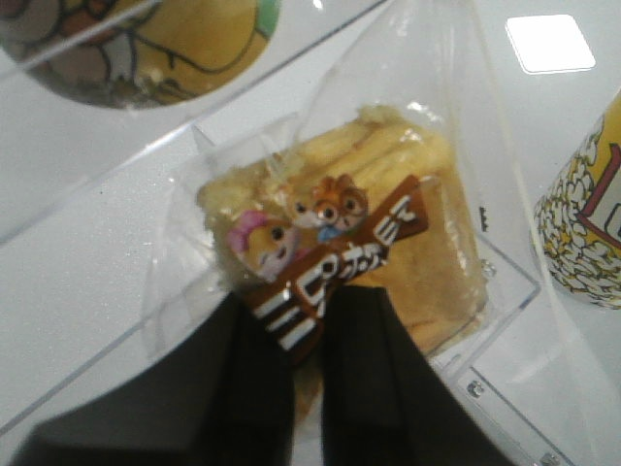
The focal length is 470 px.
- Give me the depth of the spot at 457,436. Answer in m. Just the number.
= 0.069
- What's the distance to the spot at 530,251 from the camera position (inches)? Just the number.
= 11.8
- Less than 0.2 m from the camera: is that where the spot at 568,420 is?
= no
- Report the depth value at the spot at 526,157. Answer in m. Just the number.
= 0.332
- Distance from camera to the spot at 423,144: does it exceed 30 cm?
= no
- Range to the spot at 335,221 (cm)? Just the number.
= 10.6
